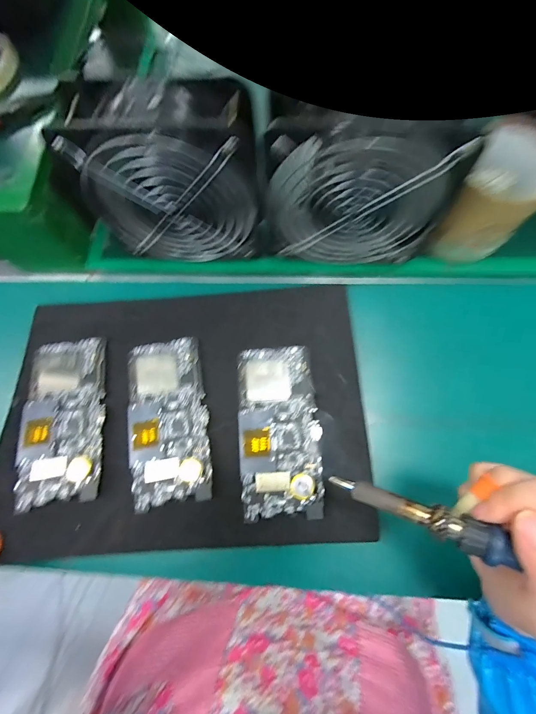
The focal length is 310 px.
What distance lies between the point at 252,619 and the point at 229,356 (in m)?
0.29

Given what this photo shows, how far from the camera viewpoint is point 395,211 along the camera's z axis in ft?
0.85

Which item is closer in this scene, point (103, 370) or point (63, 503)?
point (63, 503)

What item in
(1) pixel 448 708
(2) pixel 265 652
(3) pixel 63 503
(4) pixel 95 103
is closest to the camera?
(4) pixel 95 103

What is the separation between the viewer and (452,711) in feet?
1.12

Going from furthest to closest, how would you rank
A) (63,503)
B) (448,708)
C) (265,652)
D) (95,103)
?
(448,708) > (265,652) > (63,503) > (95,103)

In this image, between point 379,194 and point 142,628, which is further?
point 142,628

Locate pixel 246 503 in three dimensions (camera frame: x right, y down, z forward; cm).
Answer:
(-1.9, 13.0, 27.2)

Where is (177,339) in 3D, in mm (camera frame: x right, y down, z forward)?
(-95, -19, 324)

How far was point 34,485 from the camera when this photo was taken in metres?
0.27

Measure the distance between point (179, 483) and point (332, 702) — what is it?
9.33 inches

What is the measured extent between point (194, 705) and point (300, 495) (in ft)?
0.68

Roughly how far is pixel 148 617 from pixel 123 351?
0.34 metres

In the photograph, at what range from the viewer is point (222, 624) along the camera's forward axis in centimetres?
34.4

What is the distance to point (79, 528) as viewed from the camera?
27.0 centimetres

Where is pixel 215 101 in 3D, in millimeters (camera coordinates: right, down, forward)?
(-39, -189, 227)

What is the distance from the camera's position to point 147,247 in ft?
1.05

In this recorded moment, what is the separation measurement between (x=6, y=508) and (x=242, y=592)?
274 mm

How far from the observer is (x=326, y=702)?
27.3 centimetres

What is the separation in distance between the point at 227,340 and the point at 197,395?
0.210 feet

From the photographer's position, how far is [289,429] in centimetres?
28.9

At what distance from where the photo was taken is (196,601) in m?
0.38
